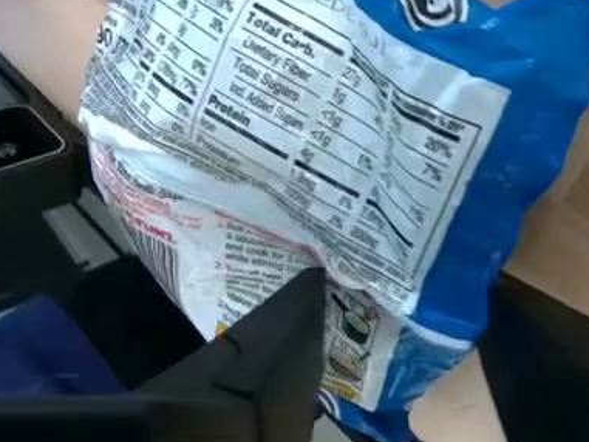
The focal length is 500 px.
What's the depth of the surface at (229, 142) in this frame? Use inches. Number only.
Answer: 3.8
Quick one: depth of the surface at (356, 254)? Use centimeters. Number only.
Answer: 9.0
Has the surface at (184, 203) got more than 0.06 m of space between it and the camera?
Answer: yes
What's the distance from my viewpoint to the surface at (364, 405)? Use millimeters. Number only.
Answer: 104
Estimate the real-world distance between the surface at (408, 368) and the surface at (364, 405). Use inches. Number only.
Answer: 0.6
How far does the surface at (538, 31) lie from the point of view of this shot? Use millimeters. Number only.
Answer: 72
